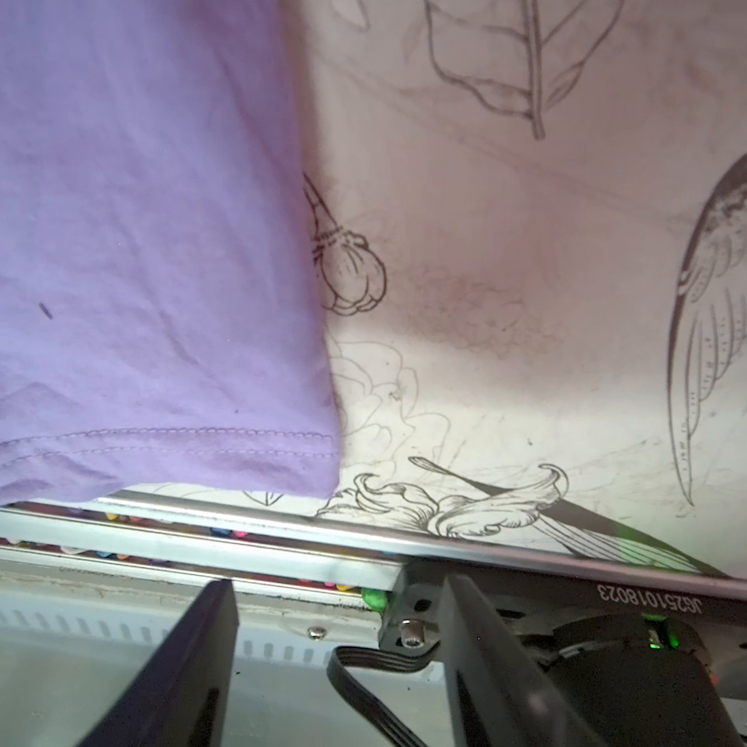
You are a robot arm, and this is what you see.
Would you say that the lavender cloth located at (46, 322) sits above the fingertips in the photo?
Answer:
Yes.
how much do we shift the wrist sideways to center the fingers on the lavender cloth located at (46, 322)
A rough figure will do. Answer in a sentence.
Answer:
For the fingers to line up with the lavender cloth, the hand should shift 82 mm left.
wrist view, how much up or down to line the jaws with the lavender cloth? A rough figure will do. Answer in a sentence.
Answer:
From the hand camera's perspective, the lavender cloth is offset from the gripper centerline by 46 mm up.
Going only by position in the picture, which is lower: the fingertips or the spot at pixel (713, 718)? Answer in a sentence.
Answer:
In the picture, the spot at pixel (713, 718) appears lower than the fingertips.
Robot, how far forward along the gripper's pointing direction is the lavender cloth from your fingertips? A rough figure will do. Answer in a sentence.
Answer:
The gripper's remaining advance to be level with the lavender cloth is 46 mm.
